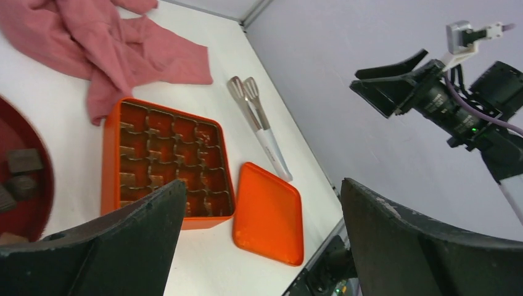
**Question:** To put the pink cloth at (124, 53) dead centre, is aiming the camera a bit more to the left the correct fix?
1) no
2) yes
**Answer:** 2

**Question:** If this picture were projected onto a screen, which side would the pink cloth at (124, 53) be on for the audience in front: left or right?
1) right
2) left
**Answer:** 2

